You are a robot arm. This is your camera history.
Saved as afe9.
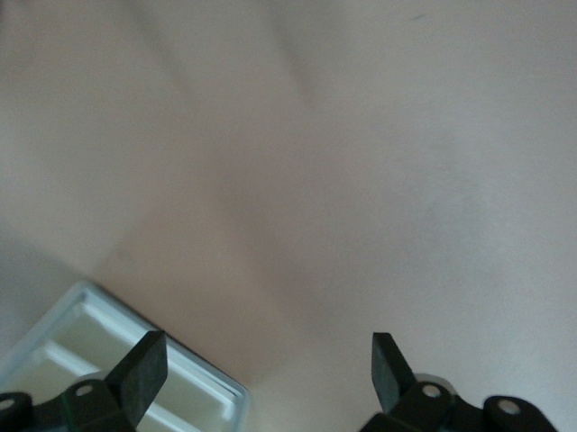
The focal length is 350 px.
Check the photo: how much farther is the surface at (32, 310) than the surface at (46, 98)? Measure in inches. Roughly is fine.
7

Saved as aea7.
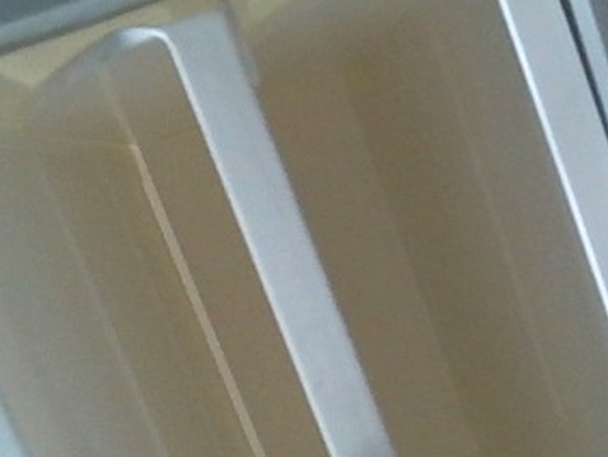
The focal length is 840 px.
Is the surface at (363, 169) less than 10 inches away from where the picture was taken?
no

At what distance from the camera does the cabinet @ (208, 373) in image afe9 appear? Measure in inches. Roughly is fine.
20

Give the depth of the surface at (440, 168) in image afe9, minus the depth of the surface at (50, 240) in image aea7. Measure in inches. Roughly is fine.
2

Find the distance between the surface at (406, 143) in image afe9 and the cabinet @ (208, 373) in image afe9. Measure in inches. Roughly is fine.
16

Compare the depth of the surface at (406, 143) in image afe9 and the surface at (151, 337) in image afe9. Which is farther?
surface at (406, 143) in image afe9

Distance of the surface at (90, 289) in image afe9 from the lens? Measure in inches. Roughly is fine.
18

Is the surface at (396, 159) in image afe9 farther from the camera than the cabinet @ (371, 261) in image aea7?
no

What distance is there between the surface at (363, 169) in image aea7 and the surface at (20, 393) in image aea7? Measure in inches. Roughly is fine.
13

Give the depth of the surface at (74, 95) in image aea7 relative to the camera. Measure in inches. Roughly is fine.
8

